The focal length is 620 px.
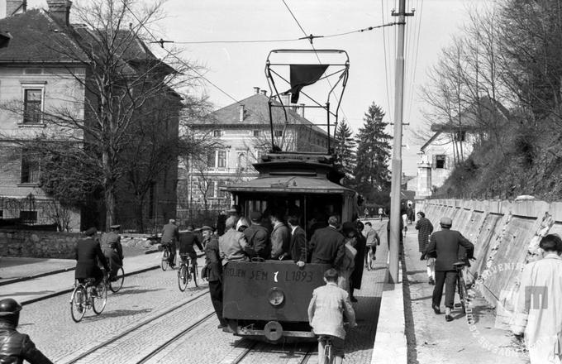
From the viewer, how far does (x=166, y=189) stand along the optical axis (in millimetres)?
53250

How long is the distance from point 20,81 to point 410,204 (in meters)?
52.2

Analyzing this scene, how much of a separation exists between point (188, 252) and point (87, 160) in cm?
1733

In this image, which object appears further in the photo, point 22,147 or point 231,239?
point 22,147

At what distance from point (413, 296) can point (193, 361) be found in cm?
751

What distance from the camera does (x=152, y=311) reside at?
1305 centimetres

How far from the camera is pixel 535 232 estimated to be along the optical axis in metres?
10.5

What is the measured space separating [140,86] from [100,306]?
24.0 m

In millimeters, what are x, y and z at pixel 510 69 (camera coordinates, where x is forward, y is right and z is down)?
(21469, 8004, -3937)

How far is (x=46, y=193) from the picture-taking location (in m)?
38.3

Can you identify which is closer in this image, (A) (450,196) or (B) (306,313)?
(B) (306,313)

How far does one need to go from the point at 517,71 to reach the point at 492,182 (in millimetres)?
10155

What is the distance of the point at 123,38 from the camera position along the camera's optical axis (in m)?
31.2

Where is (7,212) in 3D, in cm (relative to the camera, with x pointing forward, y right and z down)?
(3219, -1434, 158)

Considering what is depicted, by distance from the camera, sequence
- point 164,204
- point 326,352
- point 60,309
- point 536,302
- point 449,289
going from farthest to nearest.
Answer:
point 164,204 > point 60,309 > point 449,289 > point 326,352 > point 536,302

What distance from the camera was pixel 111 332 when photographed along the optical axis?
35.0 feet

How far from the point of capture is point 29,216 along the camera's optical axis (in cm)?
3128

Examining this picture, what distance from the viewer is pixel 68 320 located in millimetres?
11898

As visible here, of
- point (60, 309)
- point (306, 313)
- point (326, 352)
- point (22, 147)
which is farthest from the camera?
point (22, 147)

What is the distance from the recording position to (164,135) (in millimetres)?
36969

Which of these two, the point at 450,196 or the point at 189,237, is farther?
the point at 450,196

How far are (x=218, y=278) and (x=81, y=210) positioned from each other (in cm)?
2890

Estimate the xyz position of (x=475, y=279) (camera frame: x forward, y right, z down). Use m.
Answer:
(14.97, 4.74, 2.36)
